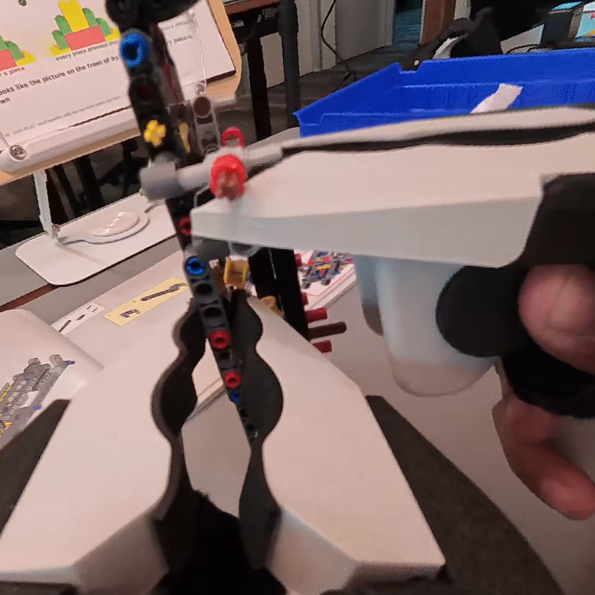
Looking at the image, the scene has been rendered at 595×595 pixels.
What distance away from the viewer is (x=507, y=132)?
120mm

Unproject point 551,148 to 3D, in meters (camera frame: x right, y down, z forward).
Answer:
(0.045, -0.026, 0.098)

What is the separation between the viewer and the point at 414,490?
76 mm

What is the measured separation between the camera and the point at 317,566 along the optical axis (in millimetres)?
63

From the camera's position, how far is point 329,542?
64 mm

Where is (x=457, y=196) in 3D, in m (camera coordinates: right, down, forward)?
(0.026, -0.016, 0.086)

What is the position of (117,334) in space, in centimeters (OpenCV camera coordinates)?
(-15.3, 3.4, 35.7)

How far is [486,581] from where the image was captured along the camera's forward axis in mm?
63

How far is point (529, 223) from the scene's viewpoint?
0.279 feet

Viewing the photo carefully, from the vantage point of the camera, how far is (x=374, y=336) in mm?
337

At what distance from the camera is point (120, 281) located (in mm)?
446

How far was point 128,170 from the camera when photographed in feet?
8.476
